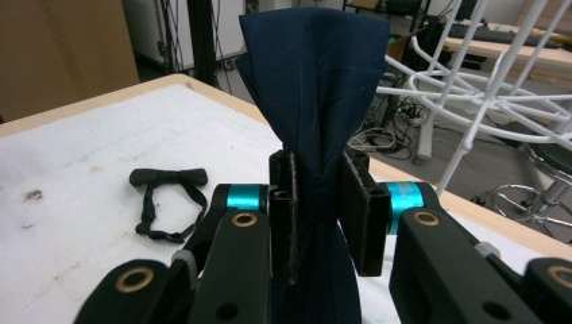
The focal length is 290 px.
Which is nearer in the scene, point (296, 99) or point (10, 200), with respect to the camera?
point (296, 99)

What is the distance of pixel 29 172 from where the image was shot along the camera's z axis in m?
0.400

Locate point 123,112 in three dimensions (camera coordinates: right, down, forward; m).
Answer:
(-0.305, -0.091, 0.545)

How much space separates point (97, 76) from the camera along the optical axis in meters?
1.715

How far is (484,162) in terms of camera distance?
5.461ft

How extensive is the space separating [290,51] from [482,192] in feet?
5.539

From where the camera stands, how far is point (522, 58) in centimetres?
109.1

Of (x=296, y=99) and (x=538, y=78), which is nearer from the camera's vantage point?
(x=296, y=99)

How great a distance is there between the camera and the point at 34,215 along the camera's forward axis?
342 millimetres

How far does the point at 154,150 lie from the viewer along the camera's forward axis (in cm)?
45.9

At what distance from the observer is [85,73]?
65.42 inches

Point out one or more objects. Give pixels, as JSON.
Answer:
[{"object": "navy bow tie", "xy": [316, 80]}]

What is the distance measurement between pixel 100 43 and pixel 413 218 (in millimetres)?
2045

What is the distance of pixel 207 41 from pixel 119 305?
145.6cm

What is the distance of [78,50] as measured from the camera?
1.592 metres

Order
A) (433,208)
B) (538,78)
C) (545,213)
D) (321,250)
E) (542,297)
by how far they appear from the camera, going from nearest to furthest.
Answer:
1. (542,297)
2. (433,208)
3. (321,250)
4. (545,213)
5. (538,78)

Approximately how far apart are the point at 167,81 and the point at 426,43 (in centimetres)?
229.8

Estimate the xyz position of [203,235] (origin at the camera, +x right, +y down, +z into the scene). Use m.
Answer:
(-0.021, 0.018, 0.073)
